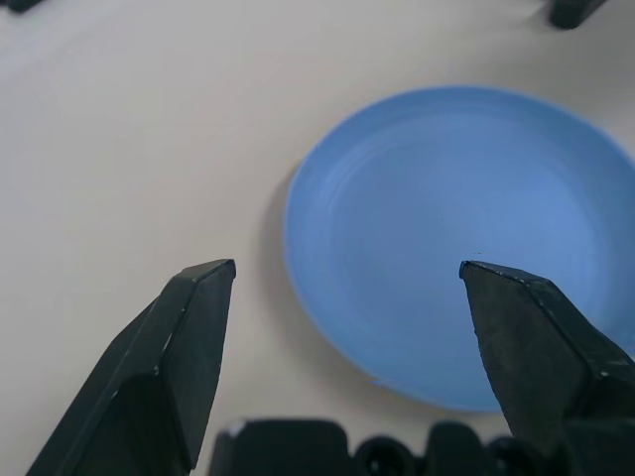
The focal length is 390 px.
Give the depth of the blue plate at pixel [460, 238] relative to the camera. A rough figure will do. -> ~21 centimetres
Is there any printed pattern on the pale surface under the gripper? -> No, the pale surface looks plain, with no printed pattern.
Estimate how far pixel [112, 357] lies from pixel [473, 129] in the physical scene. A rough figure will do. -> ~23 centimetres
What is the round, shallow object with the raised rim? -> A plate
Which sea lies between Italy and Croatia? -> The Adriatic Sea
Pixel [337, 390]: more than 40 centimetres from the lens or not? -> No
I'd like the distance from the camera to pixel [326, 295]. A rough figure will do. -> ~20 centimetres
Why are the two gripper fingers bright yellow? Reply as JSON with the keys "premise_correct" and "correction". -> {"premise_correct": false, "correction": "The gripper fingers are dark, close to black, not bright yellow."}
